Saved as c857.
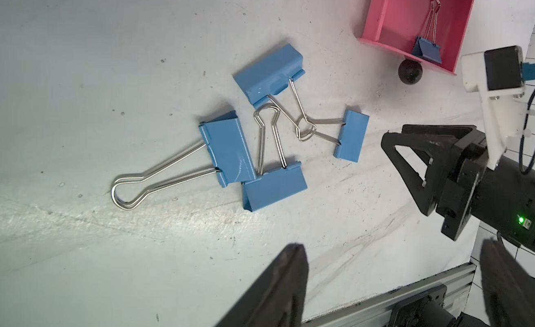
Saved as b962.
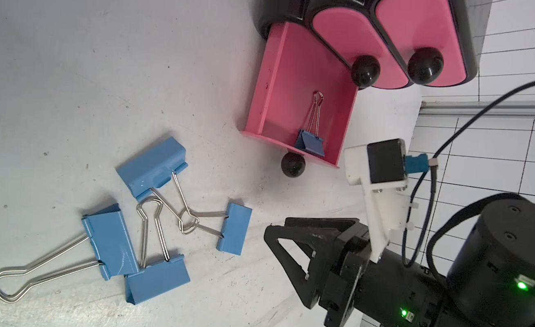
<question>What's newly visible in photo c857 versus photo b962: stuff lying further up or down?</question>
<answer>down</answer>
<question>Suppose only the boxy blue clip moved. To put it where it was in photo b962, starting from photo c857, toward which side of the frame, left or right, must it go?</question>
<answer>left</answer>
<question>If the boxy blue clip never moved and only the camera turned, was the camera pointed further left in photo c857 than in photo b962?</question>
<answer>yes</answer>
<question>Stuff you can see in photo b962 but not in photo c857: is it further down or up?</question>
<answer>up</answer>
